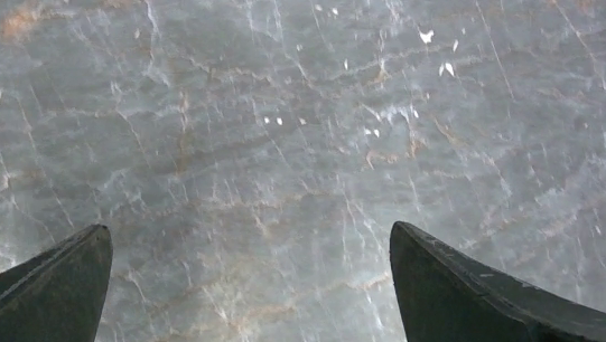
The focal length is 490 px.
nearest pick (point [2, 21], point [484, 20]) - point [2, 21]
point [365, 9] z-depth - 29.6cm
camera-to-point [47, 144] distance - 21.0cm
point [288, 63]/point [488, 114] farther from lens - point [488, 114]
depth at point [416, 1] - 31.3cm
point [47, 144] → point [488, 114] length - 26.4cm
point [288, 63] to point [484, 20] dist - 15.1cm
